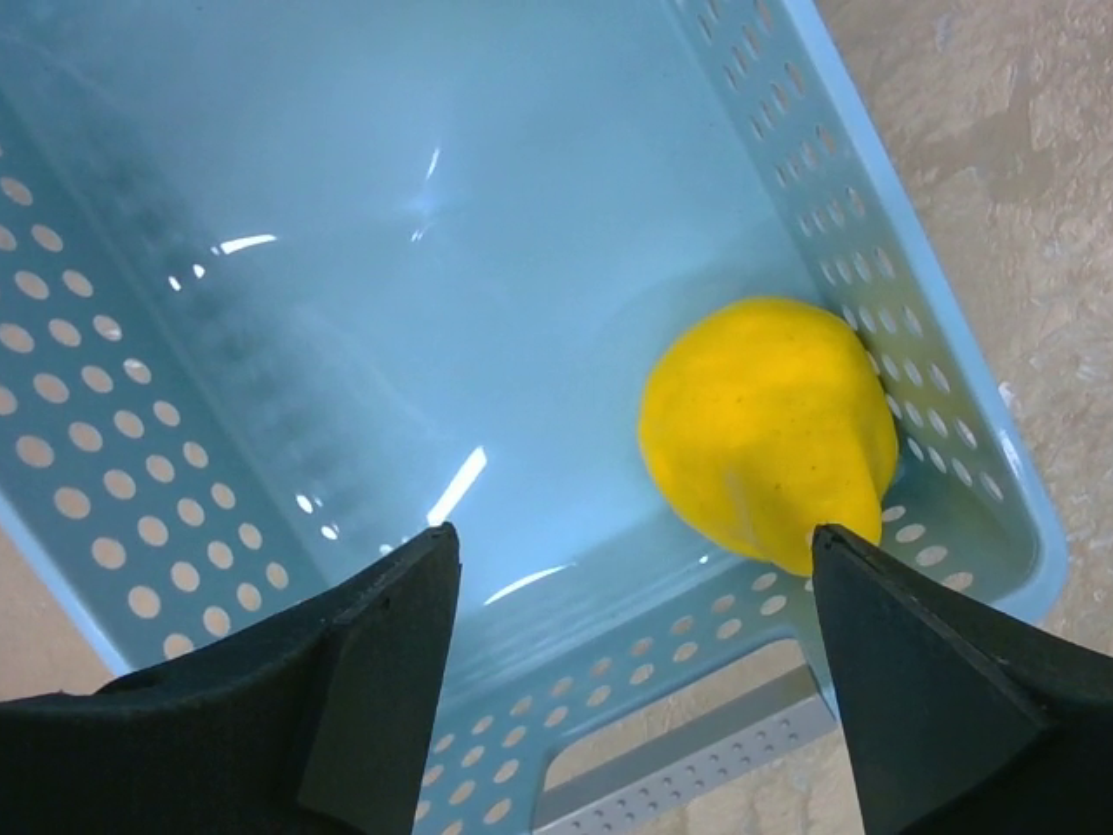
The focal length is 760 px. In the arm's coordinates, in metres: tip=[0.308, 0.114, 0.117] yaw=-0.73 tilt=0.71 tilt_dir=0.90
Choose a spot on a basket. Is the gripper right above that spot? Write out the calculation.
Basket: pixel (53, 333)
Going straight down, the gripper lands at: (655, 475)
Error right in the image: about -0.161 m
Error up in the image: about 0.046 m
Image right, in the arm's axes = (cos(yaw), sin(yaw)) = (cos(-0.73), sin(-0.73)) = (0.745, -0.667)
Image up, in the arm's axes = (-sin(yaw), cos(yaw)) = (0.667, 0.745)
Move = error right * image right + error up * image up = -0.161 * (0.745, -0.667) + 0.046 * (0.667, 0.745) = (-0.089, 0.142) m
Target = tip + move = (0.308, 0.114) + (-0.089, 0.142) = (0.219, 0.256) m
Length of the move = sqrt((-0.089)^2 + 0.142^2) = 0.168 m
Lined up (within 0.02 m)? 0.168 >= 0.02, so no
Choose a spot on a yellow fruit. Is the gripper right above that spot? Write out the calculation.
Yellow fruit: pixel (766, 427)
Going straight down, the gripper lands at: (655, 475)
Error right in the image: about 0.029 m
Error up in the image: about 0.023 m
Image right, in the arm's axes = (cos(yaw), sin(yaw)) = (cos(-0.73), sin(-0.73)) = (0.745, -0.667)
Image up, in the arm's axes = (-sin(yaw), cos(yaw)) = (0.667, 0.745)
Move = error right * image right + error up * image up = 0.029 * (0.745, -0.667) + 0.023 * (0.667, 0.745) = (0.037, -0.002) m
Target = tip + move = (0.308, 0.114) + (0.037, -0.002) = (0.345, 0.112) m
Length of the move = sqrt(0.037^2 + (-0.002)^2) = 0.037 m
Lined up (within 0.02 m)? 0.037 >= 0.02, so no
